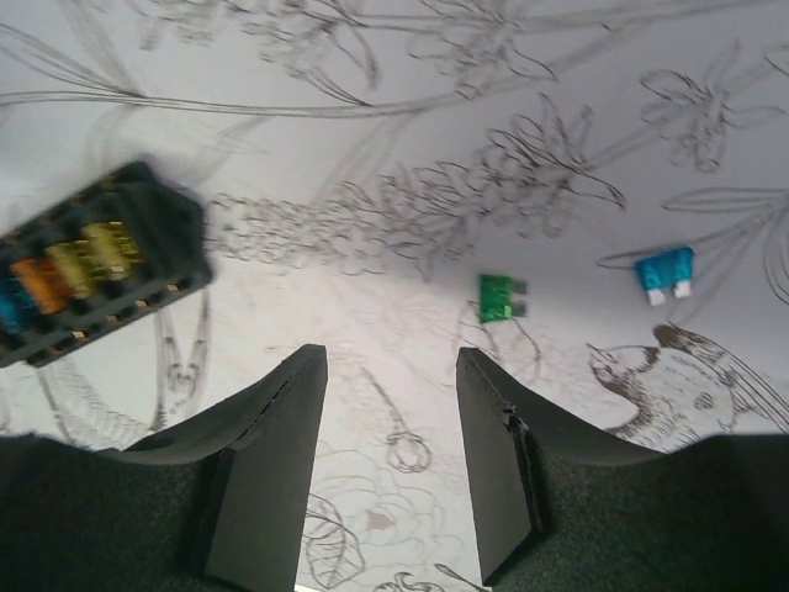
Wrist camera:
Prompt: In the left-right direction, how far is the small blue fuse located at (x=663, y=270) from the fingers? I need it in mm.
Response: Right by 102 millimetres

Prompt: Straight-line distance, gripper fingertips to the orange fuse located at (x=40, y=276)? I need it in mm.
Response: 119 millimetres

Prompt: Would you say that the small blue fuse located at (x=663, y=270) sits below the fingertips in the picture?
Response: No

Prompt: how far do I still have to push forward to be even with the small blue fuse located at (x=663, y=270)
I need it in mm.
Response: 38 millimetres

